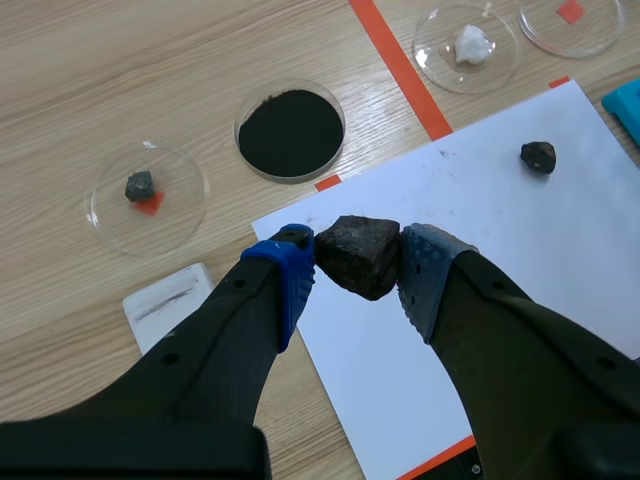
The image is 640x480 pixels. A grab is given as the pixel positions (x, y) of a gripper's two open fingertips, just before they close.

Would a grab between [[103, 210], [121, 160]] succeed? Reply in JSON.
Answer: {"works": false, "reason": "misses"}

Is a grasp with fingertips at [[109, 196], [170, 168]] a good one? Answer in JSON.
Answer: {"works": true}

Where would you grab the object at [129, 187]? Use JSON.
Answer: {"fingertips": [[122, 185], [170, 194]]}

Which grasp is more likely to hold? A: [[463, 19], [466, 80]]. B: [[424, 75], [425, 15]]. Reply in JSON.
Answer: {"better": "A", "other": "misses"}

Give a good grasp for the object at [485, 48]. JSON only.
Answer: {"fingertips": [[462, 13], [479, 87]]}

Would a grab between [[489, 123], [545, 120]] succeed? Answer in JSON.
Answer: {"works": false, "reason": "misses"}

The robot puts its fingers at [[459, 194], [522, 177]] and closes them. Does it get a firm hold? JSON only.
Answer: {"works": false, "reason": "misses"}

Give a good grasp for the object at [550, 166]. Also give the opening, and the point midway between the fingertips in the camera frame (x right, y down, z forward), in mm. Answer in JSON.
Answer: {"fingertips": [[510, 139], [558, 183]], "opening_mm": 50, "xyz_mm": [166, -68, 309]}

